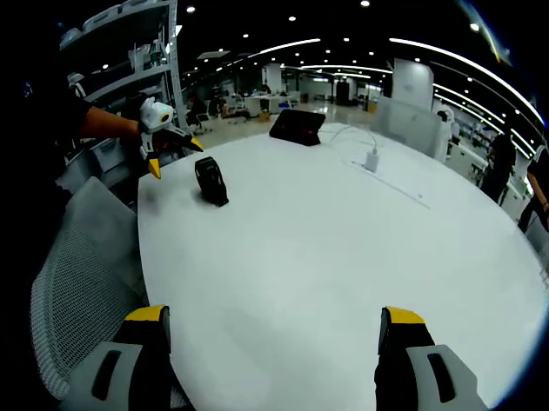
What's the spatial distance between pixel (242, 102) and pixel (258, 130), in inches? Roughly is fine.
66

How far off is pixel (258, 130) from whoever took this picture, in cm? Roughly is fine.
323

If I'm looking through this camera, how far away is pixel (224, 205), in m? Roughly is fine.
0.36

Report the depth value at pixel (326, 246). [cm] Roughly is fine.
27

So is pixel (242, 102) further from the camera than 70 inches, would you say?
Yes.

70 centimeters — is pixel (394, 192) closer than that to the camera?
Yes.

